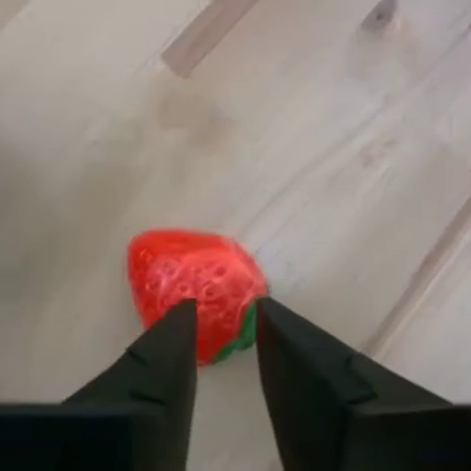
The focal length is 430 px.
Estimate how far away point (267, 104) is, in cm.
14.7
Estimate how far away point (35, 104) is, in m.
0.14
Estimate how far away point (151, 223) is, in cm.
14.1
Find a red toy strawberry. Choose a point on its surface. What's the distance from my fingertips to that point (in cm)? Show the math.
Where the fingertips would meet: at (230, 313), depth ≈ 11.0 cm
Red toy strawberry: at (187, 280), depth ≈ 12.0 cm
Ahead = object depth - fingertip depth = 12.0 - 11.0 = 1.0 cm
Right of the fingertips ≈ -1.1 cm
Down from the fingertips ≈ -0.7 cm
Total distance = sqrt(ahead^2 + right^2 + down^2) = sqrt(1.0^2 + (-1.1)^2 + (-0.7)^2) = 1.6 cm
